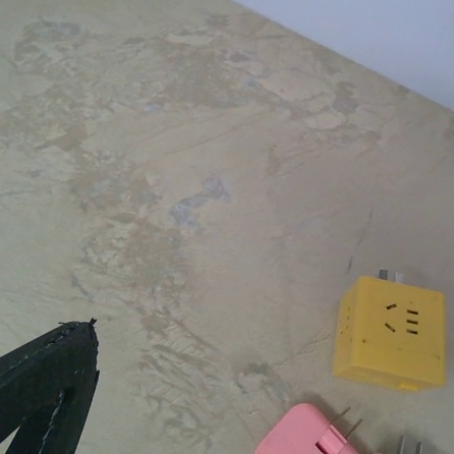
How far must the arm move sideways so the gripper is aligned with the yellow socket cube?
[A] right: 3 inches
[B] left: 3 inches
A

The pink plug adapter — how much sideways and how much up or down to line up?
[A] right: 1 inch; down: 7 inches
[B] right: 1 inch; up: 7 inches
A

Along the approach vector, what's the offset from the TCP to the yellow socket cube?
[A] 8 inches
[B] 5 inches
B

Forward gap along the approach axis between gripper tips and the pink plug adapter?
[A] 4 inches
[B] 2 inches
A

